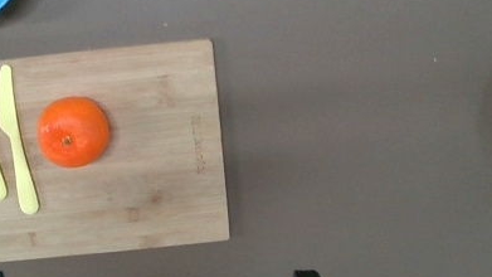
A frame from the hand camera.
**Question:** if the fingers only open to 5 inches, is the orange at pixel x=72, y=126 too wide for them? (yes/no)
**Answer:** No.

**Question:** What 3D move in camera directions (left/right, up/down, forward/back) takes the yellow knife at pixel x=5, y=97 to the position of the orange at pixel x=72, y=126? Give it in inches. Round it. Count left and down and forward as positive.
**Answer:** (-3, +1, -2)

